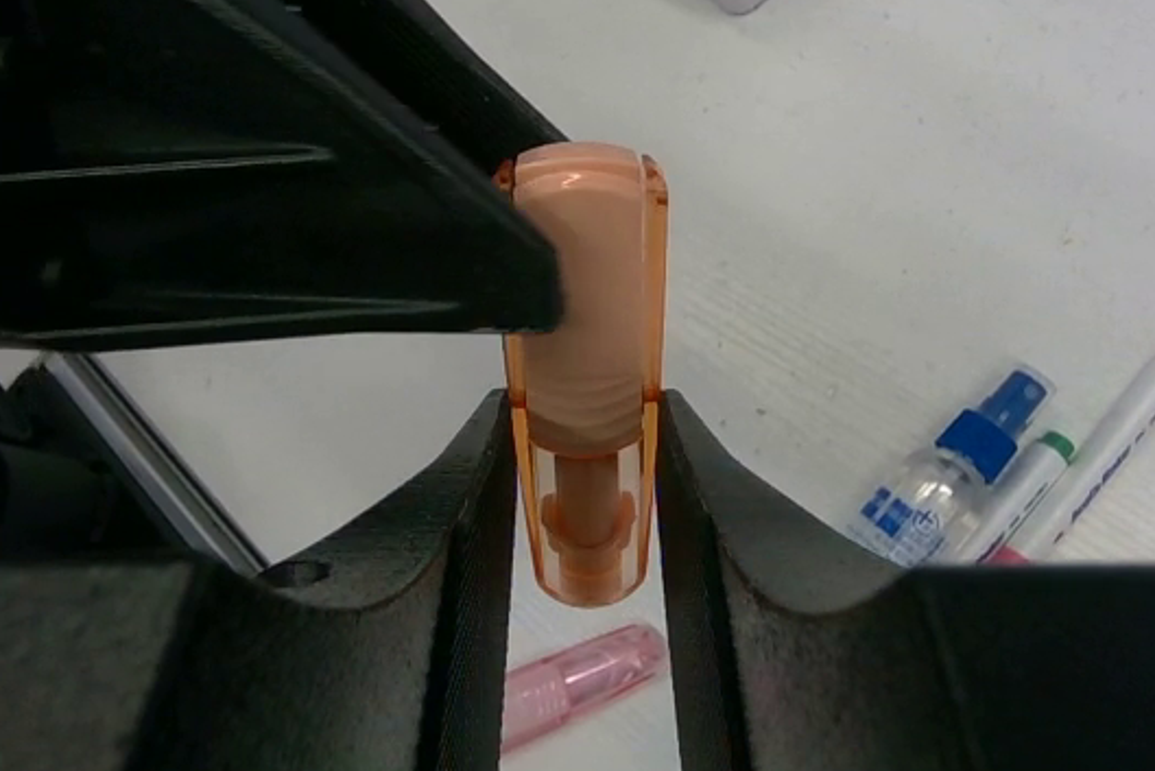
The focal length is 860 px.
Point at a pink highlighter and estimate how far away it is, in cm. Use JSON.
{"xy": [581, 678], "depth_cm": 31.9}
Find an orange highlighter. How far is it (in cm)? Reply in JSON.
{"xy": [581, 378], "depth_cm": 13.1}
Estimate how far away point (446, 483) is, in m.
0.102
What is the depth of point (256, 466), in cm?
41.3
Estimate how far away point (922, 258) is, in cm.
34.1
